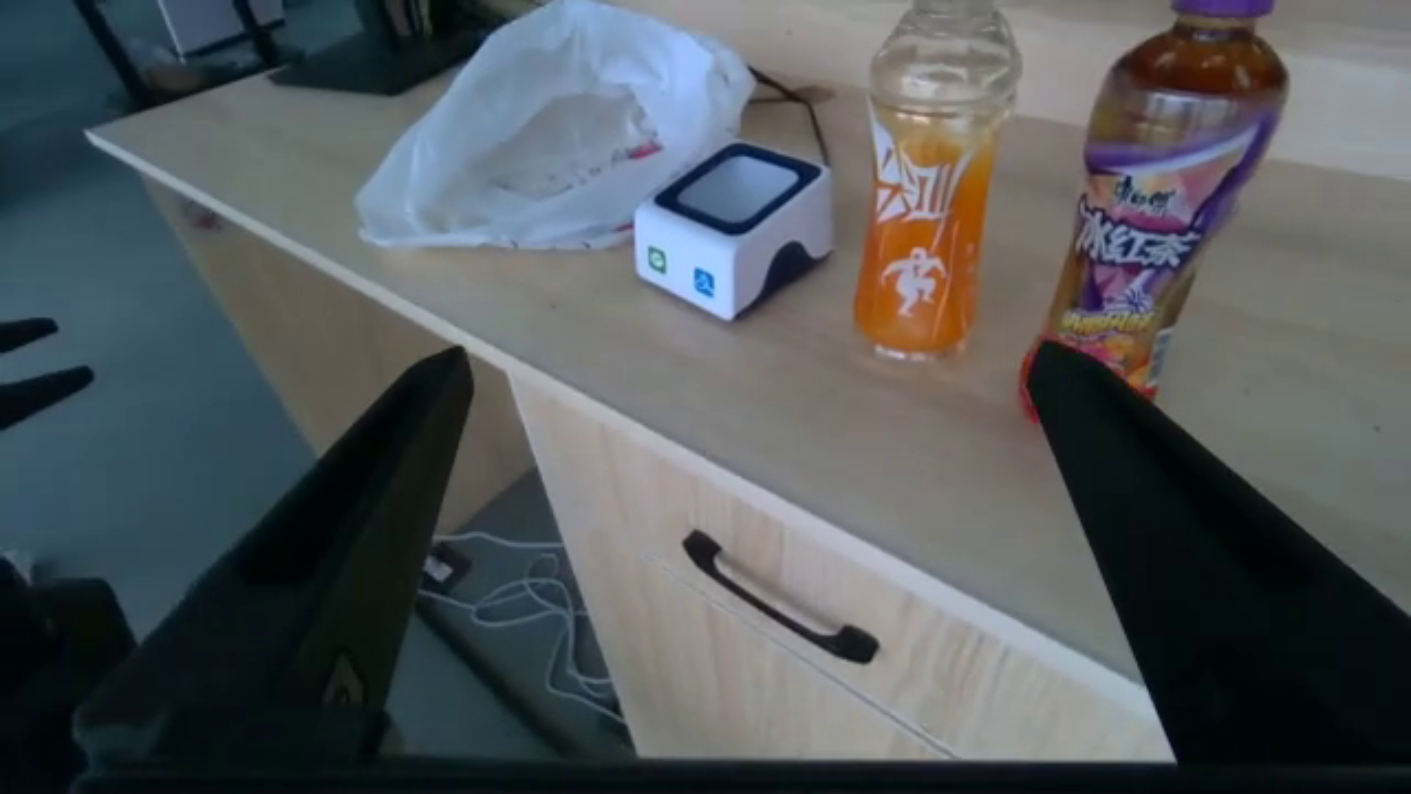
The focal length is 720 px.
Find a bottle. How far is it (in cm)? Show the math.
Location: (1187, 111)
Opposite edges: (1087, 142), (1233, 209)
Span in pixels = √((1233 − 1087)² + (209 − 142)²) = 161 px
True span ≈ 6.0 cm
Distance from the camera = focal length × true span ÷ span in pixels = 720 × 6.0 ÷ 161 = 26.8 cm
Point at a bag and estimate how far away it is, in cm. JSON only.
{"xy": [596, 100], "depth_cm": 74.4}
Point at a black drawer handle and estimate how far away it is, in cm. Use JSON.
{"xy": [849, 642], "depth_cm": 39.6}
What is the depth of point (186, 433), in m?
1.854
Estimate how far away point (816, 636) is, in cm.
41.0
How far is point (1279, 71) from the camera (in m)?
0.247
